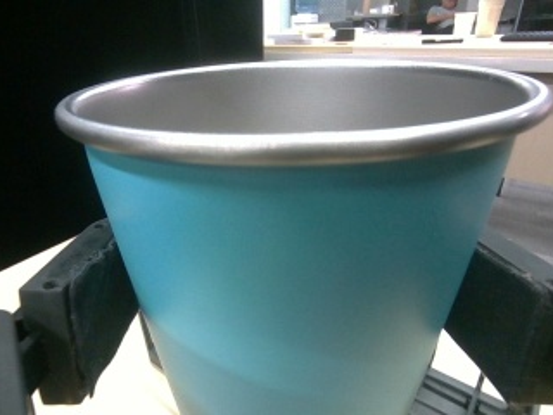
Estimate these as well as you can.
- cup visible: Yes
